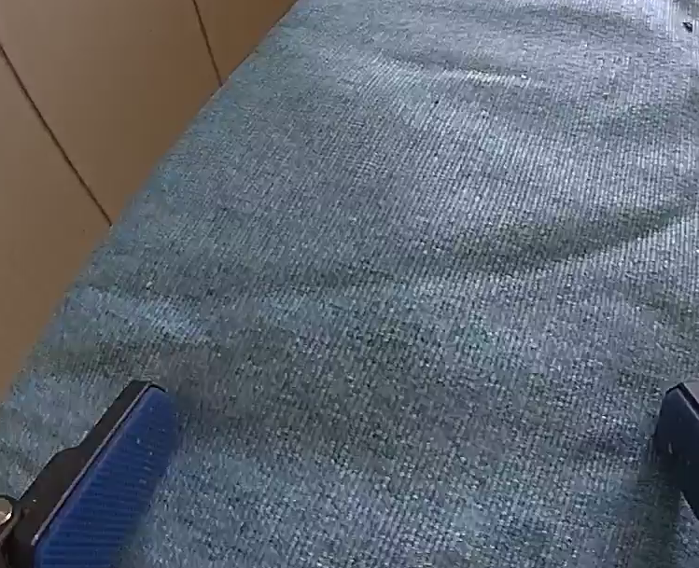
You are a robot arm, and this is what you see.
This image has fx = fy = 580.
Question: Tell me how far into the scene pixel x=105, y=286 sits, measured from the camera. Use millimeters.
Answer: Somewhere near 135 mm.

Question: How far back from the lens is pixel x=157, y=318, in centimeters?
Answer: 12.9 cm from the camera.

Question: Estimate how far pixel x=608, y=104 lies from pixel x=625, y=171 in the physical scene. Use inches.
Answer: Roughly 1.0 in.

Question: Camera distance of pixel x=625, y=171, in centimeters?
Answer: I'd estimate 13.8 cm.

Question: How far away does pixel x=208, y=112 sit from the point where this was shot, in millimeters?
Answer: Looks like 161 mm.

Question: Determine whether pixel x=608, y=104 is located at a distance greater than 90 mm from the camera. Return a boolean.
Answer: true

